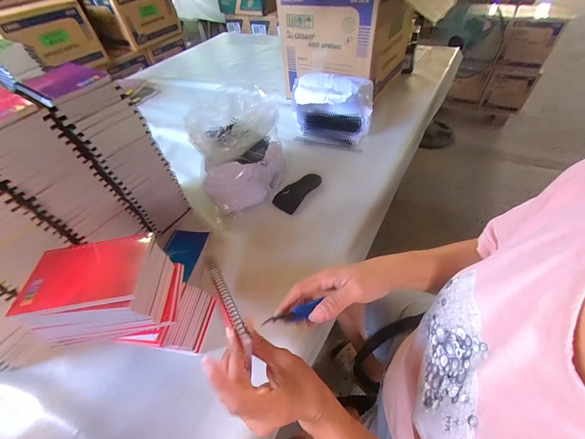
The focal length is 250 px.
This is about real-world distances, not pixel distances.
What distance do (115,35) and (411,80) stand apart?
5.332 feet

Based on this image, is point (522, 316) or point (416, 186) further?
point (416, 186)

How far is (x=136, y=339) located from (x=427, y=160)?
1.87 meters

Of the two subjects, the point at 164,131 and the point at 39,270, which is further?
the point at 164,131

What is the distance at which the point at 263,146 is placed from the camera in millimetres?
501

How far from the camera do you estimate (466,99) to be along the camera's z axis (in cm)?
178.6

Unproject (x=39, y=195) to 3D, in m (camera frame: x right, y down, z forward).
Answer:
(-0.334, -0.032, 0.335)

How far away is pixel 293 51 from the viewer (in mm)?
694

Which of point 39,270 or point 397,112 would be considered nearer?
point 39,270

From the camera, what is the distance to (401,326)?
0.48 meters

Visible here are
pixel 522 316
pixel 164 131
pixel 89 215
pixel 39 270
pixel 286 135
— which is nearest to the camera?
pixel 522 316

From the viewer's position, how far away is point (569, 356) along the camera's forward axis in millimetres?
155

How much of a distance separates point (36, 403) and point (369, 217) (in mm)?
592

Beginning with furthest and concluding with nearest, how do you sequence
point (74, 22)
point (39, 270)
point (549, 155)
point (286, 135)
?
point (549, 155) → point (74, 22) → point (286, 135) → point (39, 270)

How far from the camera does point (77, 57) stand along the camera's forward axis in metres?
1.25

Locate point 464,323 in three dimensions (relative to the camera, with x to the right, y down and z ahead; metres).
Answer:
(0.164, 0.099, 0.242)

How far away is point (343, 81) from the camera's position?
0.62m

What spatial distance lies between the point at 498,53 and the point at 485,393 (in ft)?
6.92

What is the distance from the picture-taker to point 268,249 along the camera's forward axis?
463 millimetres

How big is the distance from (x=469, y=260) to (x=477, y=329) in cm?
12.6

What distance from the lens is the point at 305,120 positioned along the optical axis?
27.61 inches

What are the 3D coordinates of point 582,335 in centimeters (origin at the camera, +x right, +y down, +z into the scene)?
(17.7, 7.1, 15.5)

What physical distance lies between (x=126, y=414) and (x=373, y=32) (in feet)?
2.71
